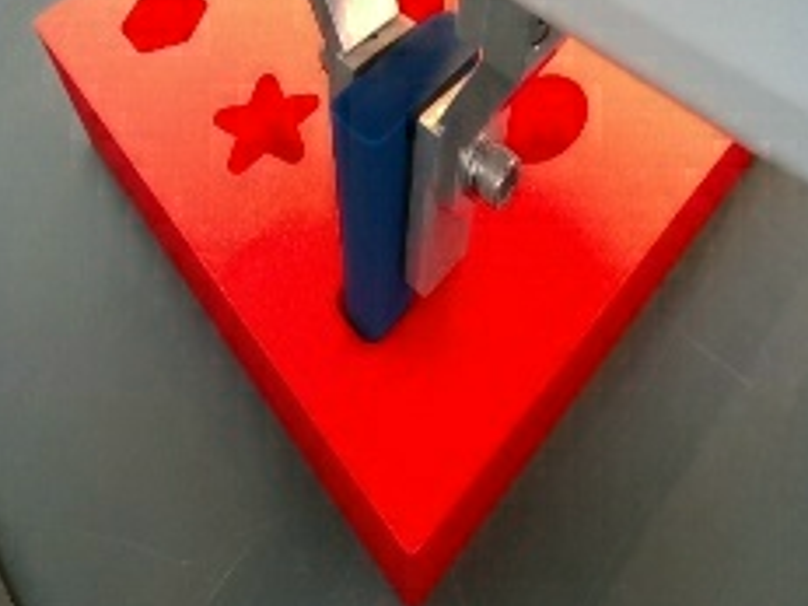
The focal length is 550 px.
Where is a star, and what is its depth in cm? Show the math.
Pixel: (271, 120)
Endpoints: (226, 129), (309, 113)
Size in pixels = √((309 - 226)² + (129 - 113)²) = 85 px
Real size ≈ 2.9 cm
Depth = focal length × real size / size in pixels = 550 × 2.9 / 85 = 18.8 cm
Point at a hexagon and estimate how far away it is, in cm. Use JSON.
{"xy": [162, 15], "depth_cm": 22.9}
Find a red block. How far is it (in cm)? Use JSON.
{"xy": [417, 436], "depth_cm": 14.0}
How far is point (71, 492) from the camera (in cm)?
19.4
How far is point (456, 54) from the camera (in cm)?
12.7
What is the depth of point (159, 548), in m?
0.184
